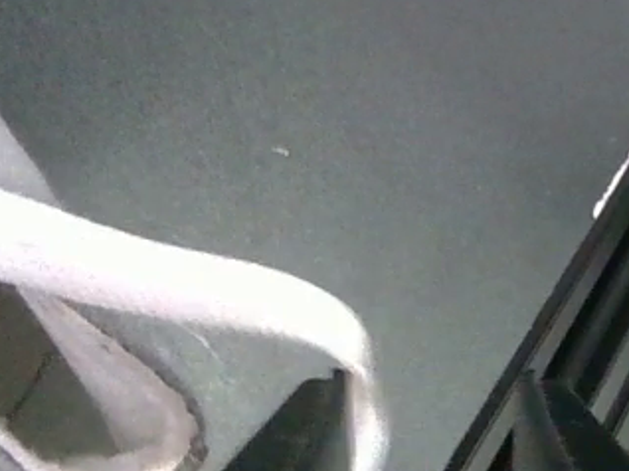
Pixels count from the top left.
The depth of the spot at column 442, row 173 is 22.8 cm.
The spot at column 406, row 398 is at a depth of 22.3 cm.
Measured from the camera, the spot at column 353, row 226 is 20.9 cm away.
From where the picture was taken, the spot at column 202, row 185 is about 18.3 cm away.
From the viewpoint of this photo, the spot at column 218, row 4 is 18.3 cm away.
